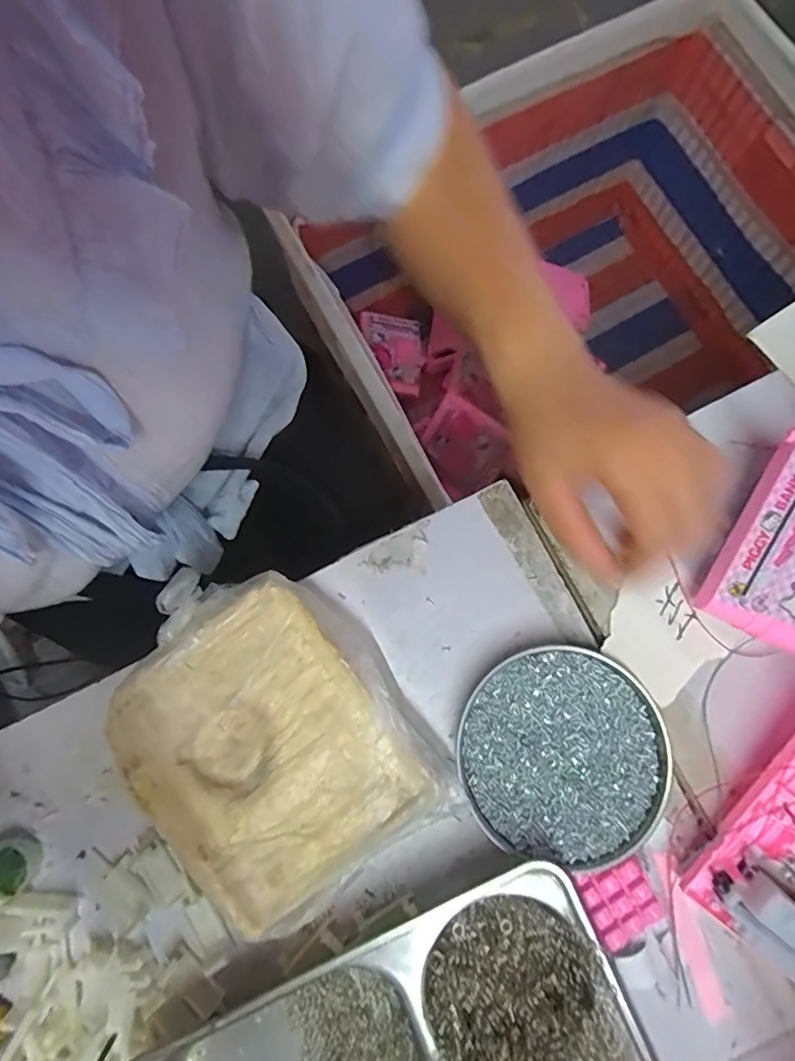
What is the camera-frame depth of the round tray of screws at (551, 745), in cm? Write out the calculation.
Edge pixels: (572, 645), (574, 875)
True size across the view ≈ 15.5 cm
Apparent size = sqrt((574 - 572)^2 + (875 - 645)^2) = 230 px
Focal length ≈ 520 px
Depth = focal length * true size / apparent size = 520 * 15.5 / 230 = 35.0 cm
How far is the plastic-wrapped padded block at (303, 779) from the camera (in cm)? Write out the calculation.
Edge pixels: (171, 617), (367, 860)
True size across the view ≈ 20.8 cm
Apparent size = sqrt((367 - 171)^2 + (860 - 617)^2) = 312 px
Depth = focal length * true size / apparent size = 520 * 20.8 / 312 = 34.7 cm
